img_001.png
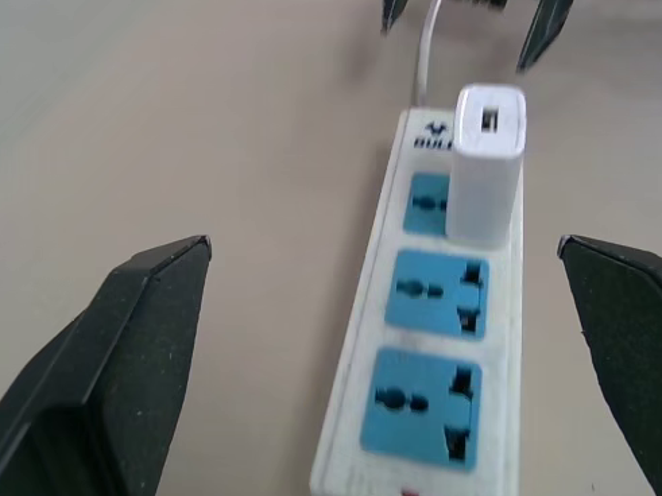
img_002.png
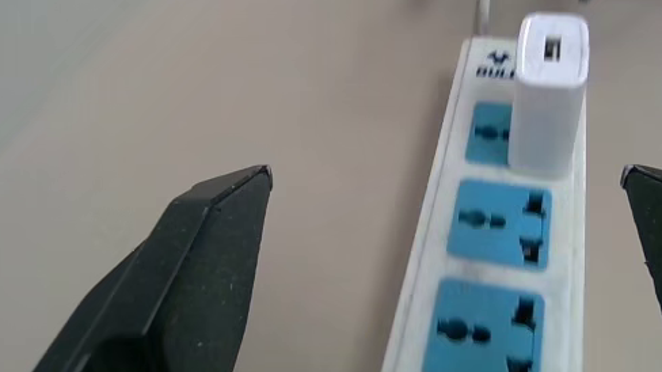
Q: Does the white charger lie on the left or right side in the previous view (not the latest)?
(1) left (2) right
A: (2) right
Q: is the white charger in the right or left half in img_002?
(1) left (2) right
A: (2) right
